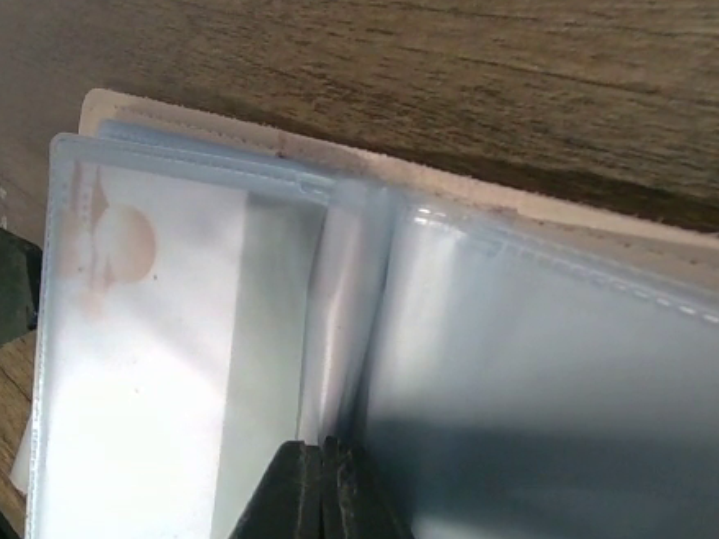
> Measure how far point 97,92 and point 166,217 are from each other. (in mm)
Roughly 54 mm in a straight line.
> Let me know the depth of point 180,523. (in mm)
I'd say 104 mm.
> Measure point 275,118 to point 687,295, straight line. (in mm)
Somewhere around 67 mm.
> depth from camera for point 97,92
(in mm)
I'd say 136 mm.
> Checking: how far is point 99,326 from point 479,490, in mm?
Approximately 68 mm.
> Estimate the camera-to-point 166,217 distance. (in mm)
101 mm from the camera.
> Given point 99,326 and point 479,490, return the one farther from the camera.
Point 99,326, it's more distant.
